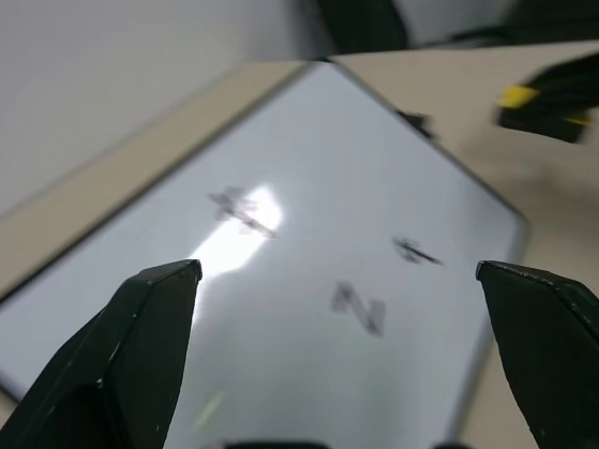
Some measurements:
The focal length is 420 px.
The camera sees the spot at [107, 334] at a depth of 6.5 cm.
Between the spot at [592, 325] and the spot at [387, 267], the one lying at greater depth is the spot at [387, 267].
The depth at the spot at [555, 420] is 7.2 cm.
The actual distance between the spot at [592, 325] and the spot at [555, 420] is close to 2.0 cm.
